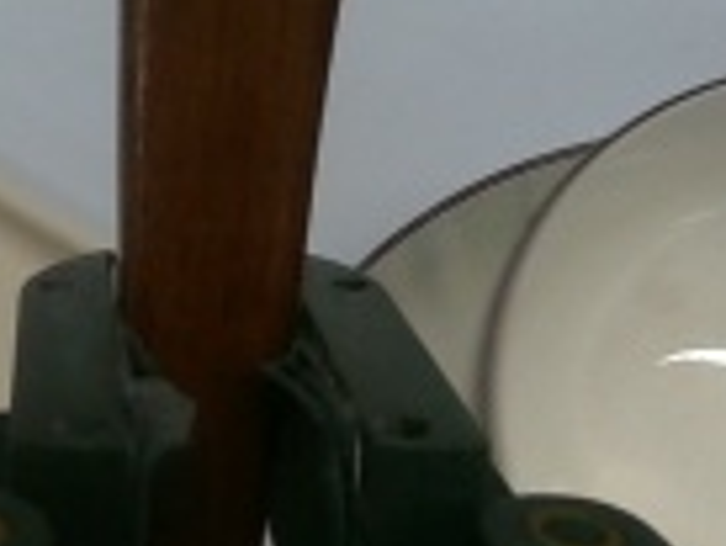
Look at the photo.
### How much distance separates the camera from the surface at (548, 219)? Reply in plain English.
The camera is 0.180 metres from the surface at (548, 219).

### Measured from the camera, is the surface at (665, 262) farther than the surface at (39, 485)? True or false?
True

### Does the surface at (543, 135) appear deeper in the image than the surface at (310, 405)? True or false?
True

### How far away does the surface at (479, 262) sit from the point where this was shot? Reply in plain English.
Estimated at 0.233 metres.

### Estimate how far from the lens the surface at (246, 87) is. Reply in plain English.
About 0.081 metres.

